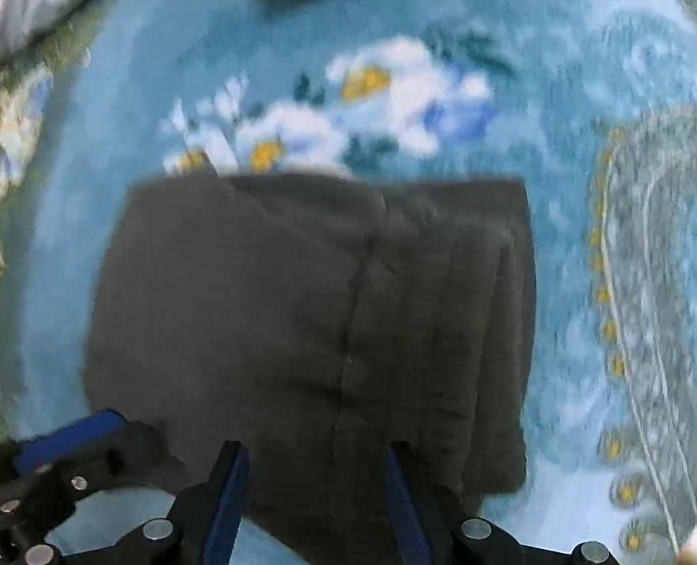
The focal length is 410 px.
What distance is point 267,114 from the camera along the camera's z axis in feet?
0.834

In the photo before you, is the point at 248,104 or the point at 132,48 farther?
the point at 132,48

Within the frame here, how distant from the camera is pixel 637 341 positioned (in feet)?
0.525

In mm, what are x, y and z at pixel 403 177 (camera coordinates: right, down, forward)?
(30, -57, 214)

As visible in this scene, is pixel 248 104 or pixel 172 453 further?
pixel 248 104

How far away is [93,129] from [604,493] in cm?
50.0

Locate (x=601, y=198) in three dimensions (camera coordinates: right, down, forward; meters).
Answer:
(0.127, -0.046, 0.174)

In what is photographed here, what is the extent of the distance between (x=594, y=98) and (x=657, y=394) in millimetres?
155

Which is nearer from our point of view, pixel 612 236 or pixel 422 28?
pixel 612 236

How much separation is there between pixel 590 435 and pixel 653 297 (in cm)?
7.4

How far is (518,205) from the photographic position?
184 millimetres

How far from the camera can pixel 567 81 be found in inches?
7.19

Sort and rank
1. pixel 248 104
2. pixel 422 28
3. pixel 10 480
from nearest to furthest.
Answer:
pixel 10 480 < pixel 422 28 < pixel 248 104

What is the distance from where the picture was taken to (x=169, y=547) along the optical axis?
0.204 ft

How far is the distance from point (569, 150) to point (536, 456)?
0.155 m

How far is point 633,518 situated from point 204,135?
1.193 ft

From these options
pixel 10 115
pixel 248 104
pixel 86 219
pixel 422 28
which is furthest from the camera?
pixel 10 115

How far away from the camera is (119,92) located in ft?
1.063

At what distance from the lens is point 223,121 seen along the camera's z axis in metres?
0.269

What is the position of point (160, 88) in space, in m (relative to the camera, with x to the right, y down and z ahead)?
(-0.158, -0.176, 0.301)

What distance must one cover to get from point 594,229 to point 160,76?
0.349m

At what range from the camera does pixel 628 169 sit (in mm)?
168

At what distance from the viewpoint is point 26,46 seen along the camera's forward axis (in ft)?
1.475
